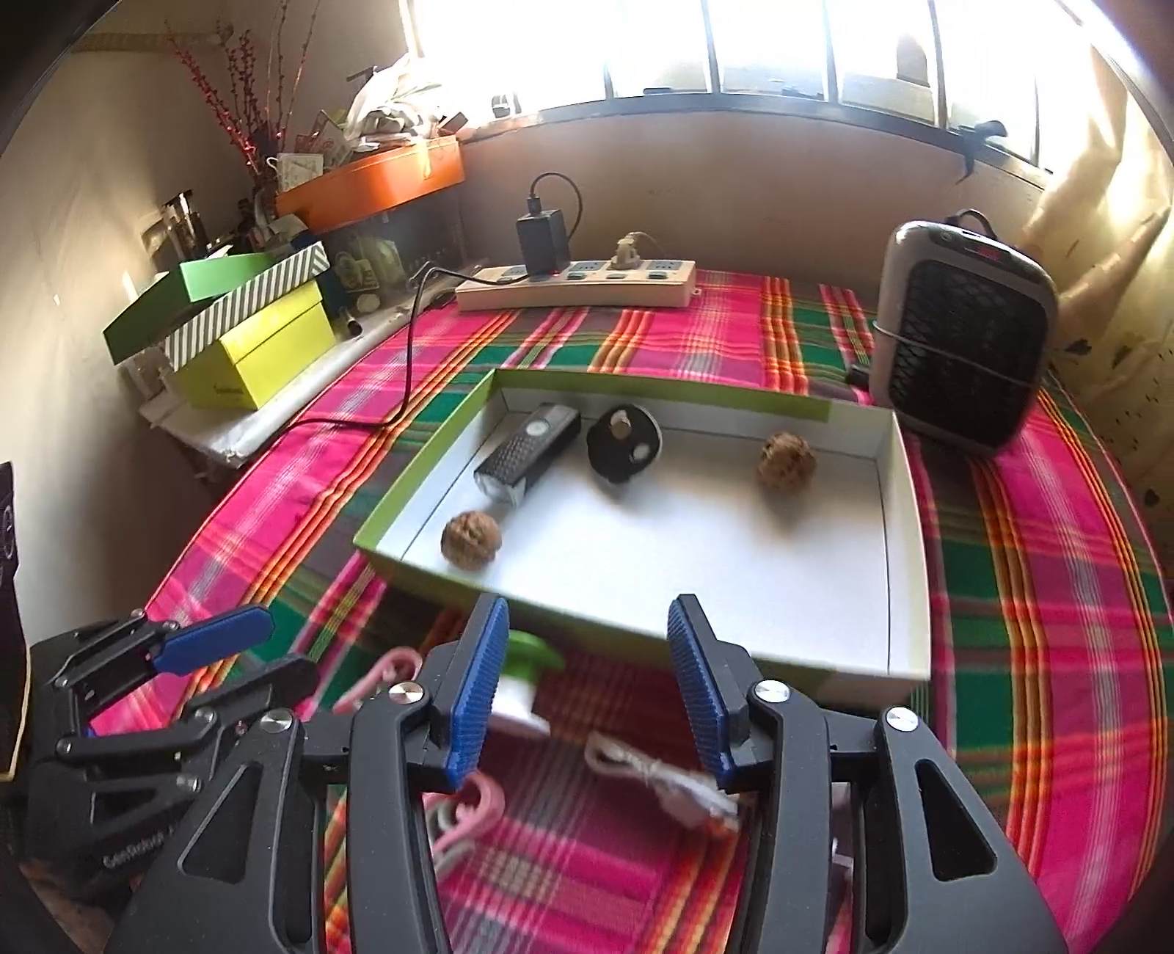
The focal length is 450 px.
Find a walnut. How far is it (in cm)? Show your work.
Location: (470, 541)
Endpoints: (445, 525), (495, 552)
Span in pixels = √((495 − 445)² + (552 − 525)²) = 57 px
Physical span ≈ 2.6 cm
Depth = focal length × physical span ÷ span in pixels = 450 × 2.6 ÷ 57 = 20.5 cm
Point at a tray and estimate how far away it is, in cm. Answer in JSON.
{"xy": [813, 577], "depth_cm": 17.9}
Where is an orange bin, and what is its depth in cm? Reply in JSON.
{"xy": [368, 187], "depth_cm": 40.5}
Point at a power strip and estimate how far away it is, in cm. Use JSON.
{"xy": [662, 282], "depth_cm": 37.7}
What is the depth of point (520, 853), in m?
0.12
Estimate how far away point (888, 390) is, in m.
0.22
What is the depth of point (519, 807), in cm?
13.4
